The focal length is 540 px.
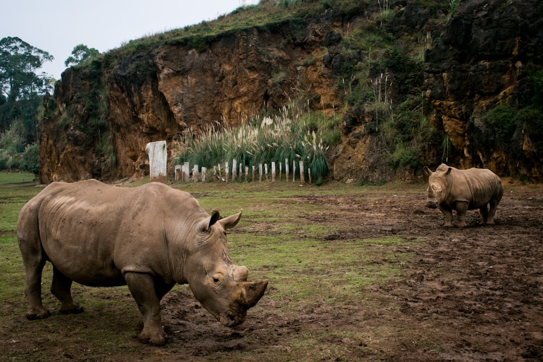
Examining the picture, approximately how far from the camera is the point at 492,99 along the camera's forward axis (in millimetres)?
18031

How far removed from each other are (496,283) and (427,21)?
2084 centimetres

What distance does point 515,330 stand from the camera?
4973 millimetres

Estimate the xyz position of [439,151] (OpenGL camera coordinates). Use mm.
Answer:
(6080, 1064, -19625)

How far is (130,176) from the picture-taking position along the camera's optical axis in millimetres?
34062

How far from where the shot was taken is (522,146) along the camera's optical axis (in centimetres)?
1648

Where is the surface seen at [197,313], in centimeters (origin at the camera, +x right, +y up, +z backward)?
(-79, -142, -578)

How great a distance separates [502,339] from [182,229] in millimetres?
2996

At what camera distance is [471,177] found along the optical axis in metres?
11.2

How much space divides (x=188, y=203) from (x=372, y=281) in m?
2.79

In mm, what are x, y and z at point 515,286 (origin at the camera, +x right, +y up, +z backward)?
(2894, -1252, -6426)

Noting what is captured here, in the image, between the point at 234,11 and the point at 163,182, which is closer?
the point at 163,182

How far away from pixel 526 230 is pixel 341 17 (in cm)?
2117

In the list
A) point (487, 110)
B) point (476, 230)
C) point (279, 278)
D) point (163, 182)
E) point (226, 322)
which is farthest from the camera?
point (487, 110)

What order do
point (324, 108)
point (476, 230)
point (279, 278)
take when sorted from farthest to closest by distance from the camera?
point (324, 108), point (476, 230), point (279, 278)

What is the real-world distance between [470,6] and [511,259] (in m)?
13.6

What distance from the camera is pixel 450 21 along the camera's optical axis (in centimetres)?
1903

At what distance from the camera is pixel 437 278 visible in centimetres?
691

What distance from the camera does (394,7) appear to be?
27219mm

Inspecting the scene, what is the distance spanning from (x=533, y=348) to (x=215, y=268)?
8.98 feet

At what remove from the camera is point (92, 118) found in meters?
36.0

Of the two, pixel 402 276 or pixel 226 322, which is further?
pixel 402 276

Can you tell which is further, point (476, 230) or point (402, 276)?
point (476, 230)
